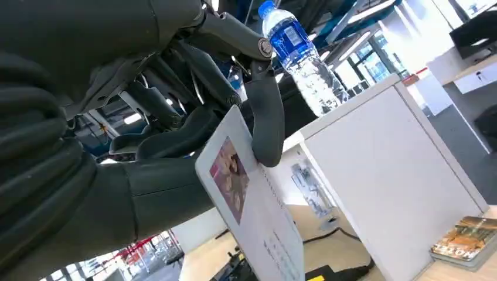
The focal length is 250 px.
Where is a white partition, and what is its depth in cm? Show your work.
Location: (386, 175)
Edges: (347, 102), (436, 241)
Span in pixels = √((436 − 347)² + (241 − 102)²) = 165 px
Physical span ≈ 22.2 cm
Distance from the camera = focal length × physical span ÷ span in pixels = 250 × 22.2 ÷ 165 = 33.6 cm
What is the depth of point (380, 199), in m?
0.331
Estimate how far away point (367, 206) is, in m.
0.326
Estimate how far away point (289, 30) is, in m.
0.428
